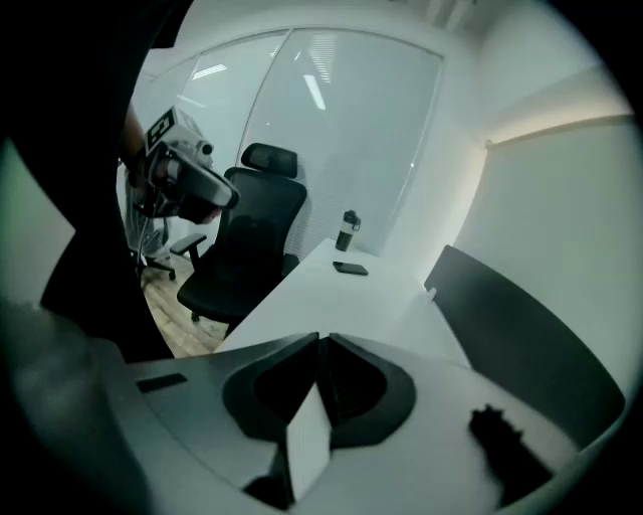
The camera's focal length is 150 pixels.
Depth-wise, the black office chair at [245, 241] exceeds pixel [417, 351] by 0.57 metres.
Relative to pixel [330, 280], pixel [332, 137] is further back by 0.28 metres.
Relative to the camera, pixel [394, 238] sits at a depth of 0.89 metres.
